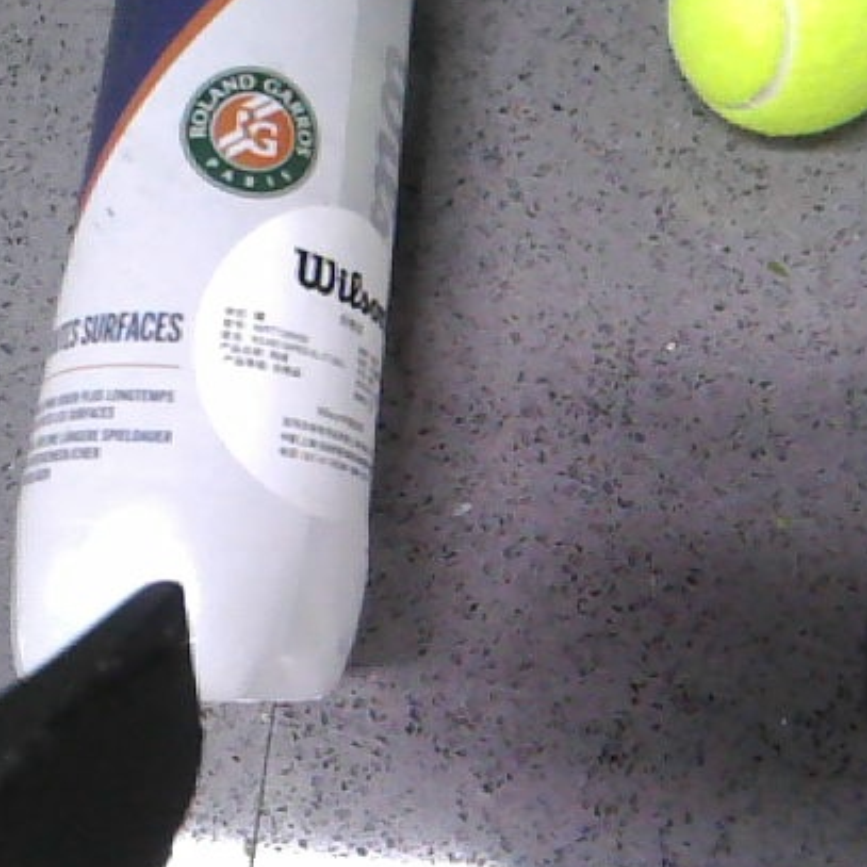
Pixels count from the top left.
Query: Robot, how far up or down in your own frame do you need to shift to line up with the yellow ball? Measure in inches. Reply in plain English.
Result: To bring the jaws onto the yellow ball vertically in the wrist view, the gripper should travel 2.4 inches up.
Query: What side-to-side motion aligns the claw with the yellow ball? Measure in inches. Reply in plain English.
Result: The sideways correction needed to align the end effector with the yellow ball is 2.5 inches to the right.
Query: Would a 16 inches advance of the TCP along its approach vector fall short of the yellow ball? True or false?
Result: false
